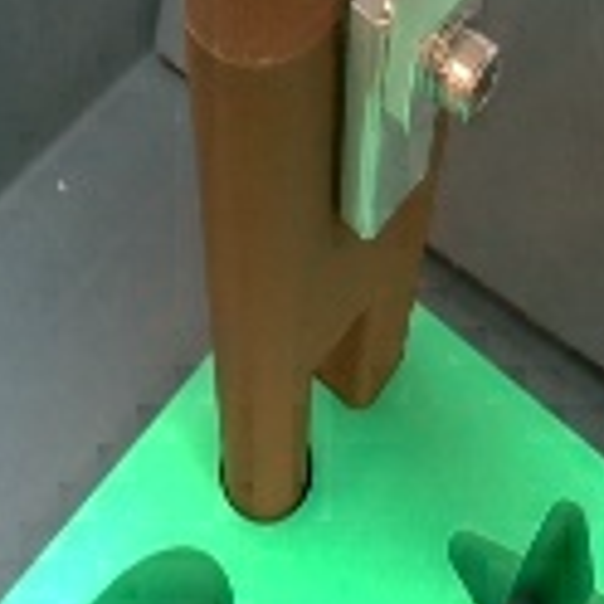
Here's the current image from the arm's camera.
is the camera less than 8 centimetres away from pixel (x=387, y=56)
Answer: no
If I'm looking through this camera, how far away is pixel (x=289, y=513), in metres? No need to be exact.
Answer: It's about 0.21 metres away.
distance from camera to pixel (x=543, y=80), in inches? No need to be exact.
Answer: Estimated at 11 inches.
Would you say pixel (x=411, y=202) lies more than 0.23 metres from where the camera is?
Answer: no
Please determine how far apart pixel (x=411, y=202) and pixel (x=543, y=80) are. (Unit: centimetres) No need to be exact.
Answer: Roughly 14 centimetres.
